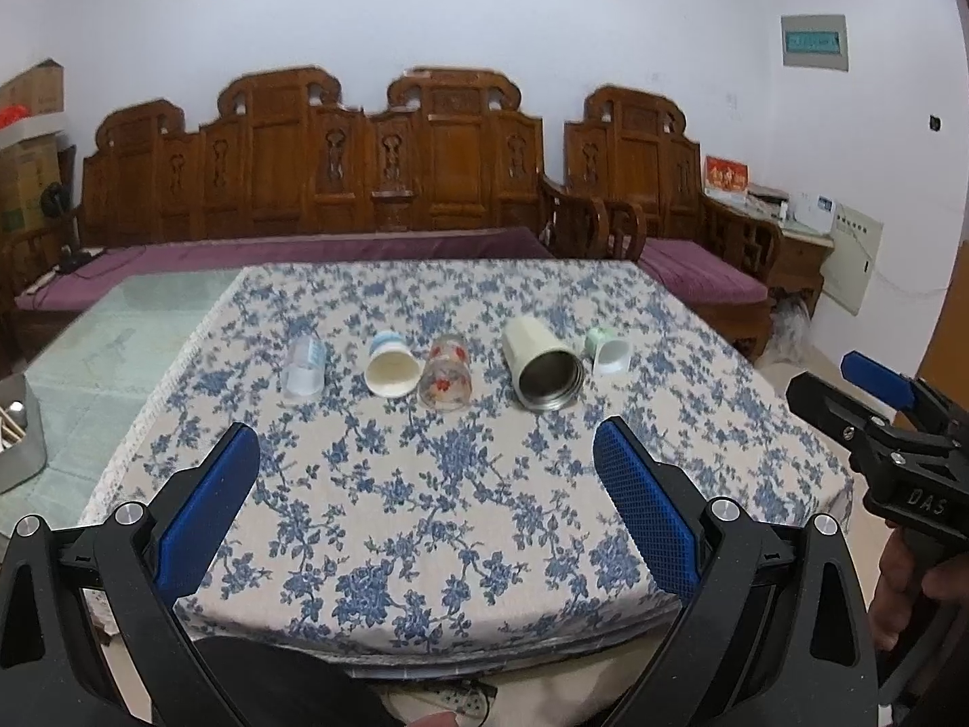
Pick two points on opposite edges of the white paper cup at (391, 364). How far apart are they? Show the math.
Actual size ≈ 6.9 cm
Opposite edges: (368, 360), (420, 370)
Size in pixels = sqrt((420 - 368)^2 + (370 - 360)^2) = 53 px
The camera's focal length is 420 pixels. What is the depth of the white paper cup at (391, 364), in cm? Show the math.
Distance from the camera = focal length * actual size / size in pixels = 420 * 6.9 / 53 = 54.7 cm
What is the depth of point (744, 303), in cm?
113.6
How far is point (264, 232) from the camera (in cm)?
157.0
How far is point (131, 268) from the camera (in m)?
1.256
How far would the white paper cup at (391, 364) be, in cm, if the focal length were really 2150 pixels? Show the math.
Distance from the camera = focal length * actual size / size in pixels = 2150 * 6.9 / 53 = 279.9 cm
